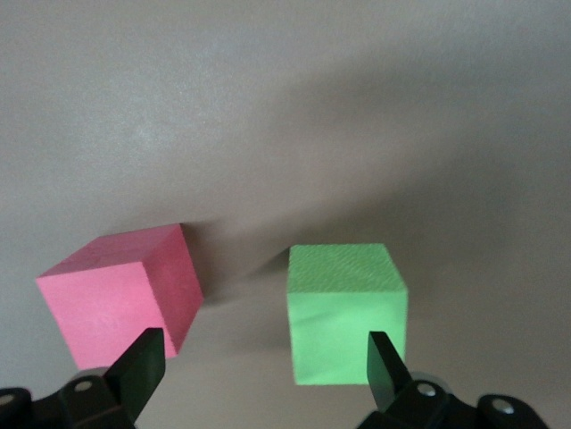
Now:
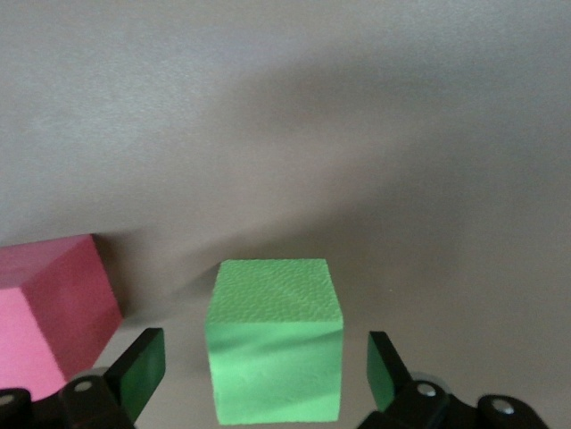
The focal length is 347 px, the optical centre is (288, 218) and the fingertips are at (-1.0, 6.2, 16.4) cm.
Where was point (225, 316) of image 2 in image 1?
[303, 288]
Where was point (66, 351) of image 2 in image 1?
[170, 319]
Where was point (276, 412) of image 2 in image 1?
[346, 374]
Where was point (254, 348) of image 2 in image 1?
[329, 315]
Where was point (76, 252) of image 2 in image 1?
[170, 238]
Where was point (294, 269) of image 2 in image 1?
[357, 252]
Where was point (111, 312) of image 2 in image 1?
[195, 291]
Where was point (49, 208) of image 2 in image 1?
[147, 202]
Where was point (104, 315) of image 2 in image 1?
[191, 294]
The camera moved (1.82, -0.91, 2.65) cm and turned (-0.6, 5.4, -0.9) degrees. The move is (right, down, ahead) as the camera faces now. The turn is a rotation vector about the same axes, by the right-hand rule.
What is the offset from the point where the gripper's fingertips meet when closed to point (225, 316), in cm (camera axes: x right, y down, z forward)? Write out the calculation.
Match in image 1: (303, 288)
Lens distortion: small
With the camera's turn undone = (303, 288) rotated by (0.6, -5.4, 0.9) degrees = (269, 284)
Parallax in x = 269 − 225 = 44 px
Pixels from centre = 269 − 288 = -19 px
Depth = (focal length × move right − pixels from centre × move ahead) ÷ parallax = (347 × 1.82 − (-19) × 2.65) ÷ 44 = (631.54 − (-50.35)) ÷ 44 = 681.89 ÷ 44 = 15.5 cm
Right of the camera = (x − centre x) × depth ÷ focal length = (225 − 288) × 15.5 ÷ 347 = -2.8 cm
Down from the camera = (y − centre y) × depth ÷ focal length = (316 − 218) × 15.5 ÷ 347 = 4.4 cm
From the fingertips = (right, down, depth) − fingertips = (-2.8, 4.4, 15.5) − (-1.0, 6.2, 16.4) = (-1.8, -1.8, -0.9) cm
Would the fingertips close on that exact spot? no
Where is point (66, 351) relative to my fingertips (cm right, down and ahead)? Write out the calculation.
Match in image 1: (170, 319)
Lens distortion: small
With the camera's turn undone = (170, 319) rotated by (0.6, -5.4, 0.9) degrees = (131, 317)
Parallax in x = 131 − 66 = 65 px
Pixels from centre = 131 − 288 = -157 px
Depth = (focal length × move right − pixels from centre × move ahead) ÷ parallax = (347 × 1.82 − (-157) × 2.65) ÷ 65 = (631.54 − (-416.05)) ÷ 65 = 1047.59 ÷ 65 = 16.1 cm
Right of the camera ≈ -10.4 cm
Down from the camera ≈ 6.3 cm
From the fingertips = (right, down, depth) − fingertips = (-10.4, 6.3, 16.1) − (-1.0, 6.2, 16.4) = (-9.4, 0.1, -0.3) cm
Would the fingertips close on that exact spot? no
